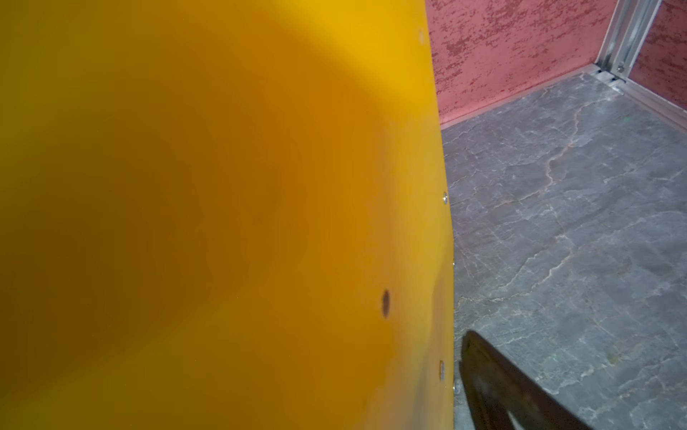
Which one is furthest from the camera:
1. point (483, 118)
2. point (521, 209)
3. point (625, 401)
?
point (483, 118)

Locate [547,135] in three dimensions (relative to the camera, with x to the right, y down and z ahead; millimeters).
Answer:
(315, -103, 366)

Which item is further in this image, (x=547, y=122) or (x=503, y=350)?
(x=547, y=122)

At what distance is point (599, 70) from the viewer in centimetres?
41.5

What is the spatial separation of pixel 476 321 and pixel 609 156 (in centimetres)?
27.0

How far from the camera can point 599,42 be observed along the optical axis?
0.405 metres

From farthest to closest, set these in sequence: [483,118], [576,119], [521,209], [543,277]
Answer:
1. [483,118]
2. [576,119]
3. [521,209]
4. [543,277]

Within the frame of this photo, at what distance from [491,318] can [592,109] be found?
334 millimetres

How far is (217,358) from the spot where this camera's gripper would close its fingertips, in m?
0.064

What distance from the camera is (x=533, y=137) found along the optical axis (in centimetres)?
37.5

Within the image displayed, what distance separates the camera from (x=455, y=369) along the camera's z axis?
0.264m

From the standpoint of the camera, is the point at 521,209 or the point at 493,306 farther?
the point at 521,209

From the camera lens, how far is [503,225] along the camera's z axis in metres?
0.322

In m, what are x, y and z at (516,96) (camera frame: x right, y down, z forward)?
(0.312, -0.186, 0.428)

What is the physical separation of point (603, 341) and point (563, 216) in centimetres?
13.2

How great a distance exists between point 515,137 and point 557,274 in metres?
0.213

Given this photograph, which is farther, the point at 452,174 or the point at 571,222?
the point at 452,174

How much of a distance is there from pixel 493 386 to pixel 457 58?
46.1 centimetres

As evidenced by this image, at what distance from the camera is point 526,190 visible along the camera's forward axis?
33.5 cm

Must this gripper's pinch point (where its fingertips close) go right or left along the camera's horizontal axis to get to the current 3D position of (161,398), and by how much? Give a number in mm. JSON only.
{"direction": "left", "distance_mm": 24}

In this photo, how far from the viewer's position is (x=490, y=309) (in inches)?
10.97

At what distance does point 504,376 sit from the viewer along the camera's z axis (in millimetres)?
70

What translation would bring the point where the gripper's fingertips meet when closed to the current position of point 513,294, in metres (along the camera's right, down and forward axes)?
(0.201, 0.041, 0.184)

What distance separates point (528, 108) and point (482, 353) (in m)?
0.467

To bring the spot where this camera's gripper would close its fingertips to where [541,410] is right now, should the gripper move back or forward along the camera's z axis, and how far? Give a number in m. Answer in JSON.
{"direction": "back", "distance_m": 0.035}

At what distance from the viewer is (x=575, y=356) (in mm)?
232

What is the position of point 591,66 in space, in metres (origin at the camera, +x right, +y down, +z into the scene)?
(0.439, -0.232, 0.421)
